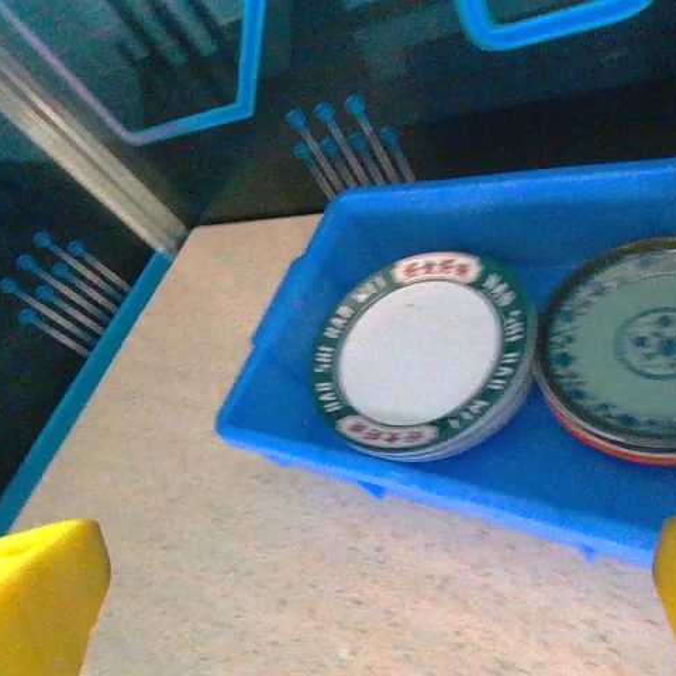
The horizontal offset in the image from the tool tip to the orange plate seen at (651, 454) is 159mm right.
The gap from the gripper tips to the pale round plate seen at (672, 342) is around 315mm.
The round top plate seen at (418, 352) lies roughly 355mm from the fingertips.
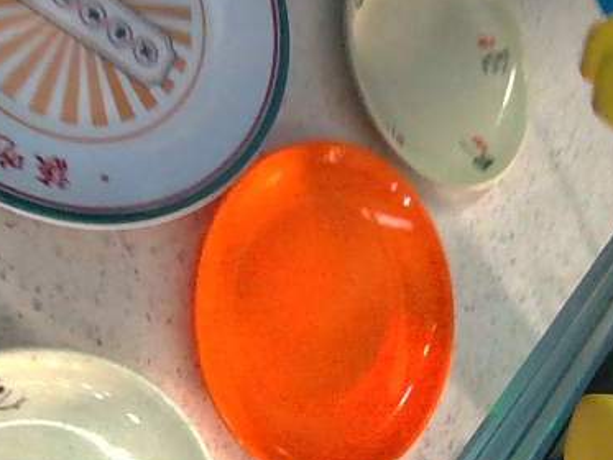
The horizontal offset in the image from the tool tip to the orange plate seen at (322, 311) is 34mm right.
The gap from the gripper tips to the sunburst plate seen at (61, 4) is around 197mm.
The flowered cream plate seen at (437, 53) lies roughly 324mm from the fingertips.
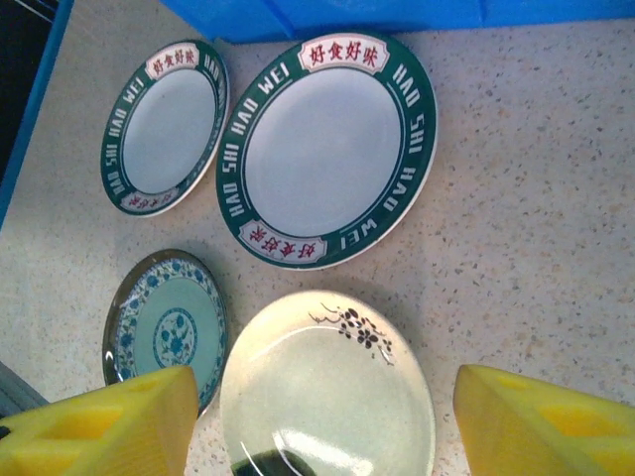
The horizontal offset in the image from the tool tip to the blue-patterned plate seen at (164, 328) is 137mm left.
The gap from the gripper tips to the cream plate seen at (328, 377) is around 173mm.
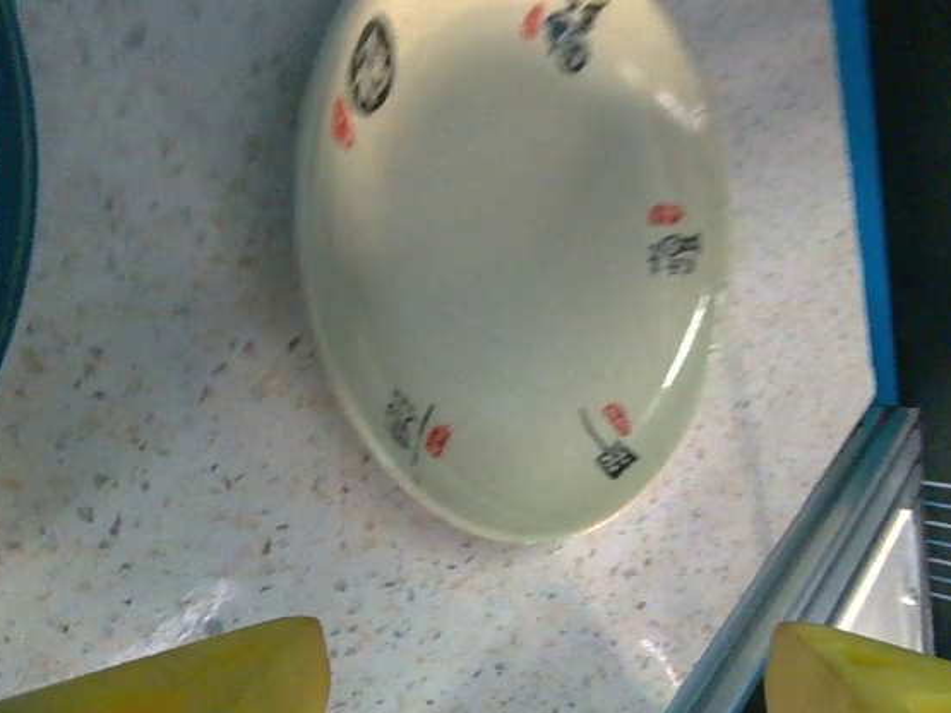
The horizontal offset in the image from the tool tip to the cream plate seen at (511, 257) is 10mm left.
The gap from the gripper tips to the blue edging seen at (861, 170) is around 359mm.
